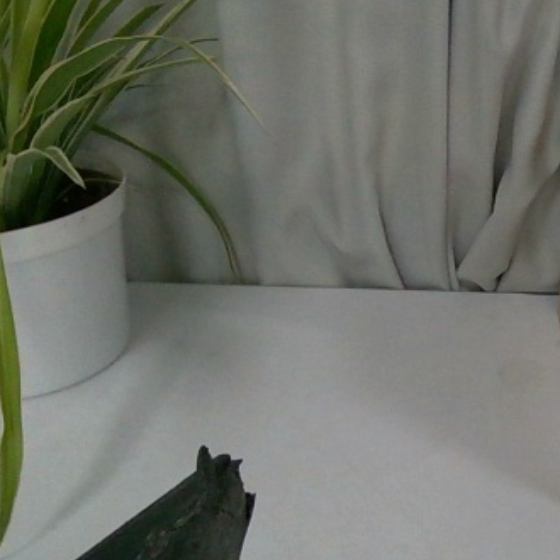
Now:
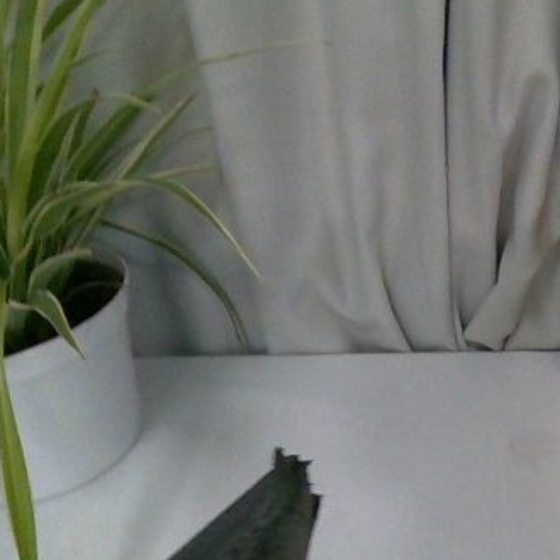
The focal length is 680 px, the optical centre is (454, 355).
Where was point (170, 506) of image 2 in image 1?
[155, 409]
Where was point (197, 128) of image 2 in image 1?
[202, 38]
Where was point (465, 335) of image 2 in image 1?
[458, 273]
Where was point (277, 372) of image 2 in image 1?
[269, 300]
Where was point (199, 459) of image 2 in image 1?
[186, 370]
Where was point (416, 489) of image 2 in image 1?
[404, 405]
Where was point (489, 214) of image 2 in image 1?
[488, 139]
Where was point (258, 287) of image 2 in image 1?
[254, 212]
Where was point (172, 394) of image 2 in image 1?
[162, 315]
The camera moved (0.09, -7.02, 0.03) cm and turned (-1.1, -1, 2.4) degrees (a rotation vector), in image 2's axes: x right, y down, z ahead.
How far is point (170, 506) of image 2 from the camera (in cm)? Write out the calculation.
In image 1: (155, 409)
Lens distortion: small
With the camera's turn undone = (155, 409) rotated by (1.1, 1, -2.4) degrees = (172, 408)
Parallax in y = 408 - 506 = -98 px
Pixels from centre = 408 - 355 = 53 px
Depth = (focal length * move down - pixels from centre * move ahead) / parallax = (680 * (-7.02) - 53 * 0.03) / (-98) = (-4773.6 - 1.59) / (-98) = -4775.19 / (-98) = 48.7 cm
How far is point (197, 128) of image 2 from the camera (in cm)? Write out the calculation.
In image 1: (202, 38)
Lens distortion: small
With the camera's turn undone = (202, 38) rotated by (1.1, 1, -2.4) degrees = (200, 35)
Parallax in y = 35 - 128 = -93 px
Pixels from centre = 35 - 355 = -320 px
Depth = (focal length * move down - pixels from centre * move ahead) / parallax = (680 * (-7.02) - (-320) * 0.03) / (-93) = (-4773.6 - (-9.6)) / (-93) = -4764 / (-93) = 51.2 cm
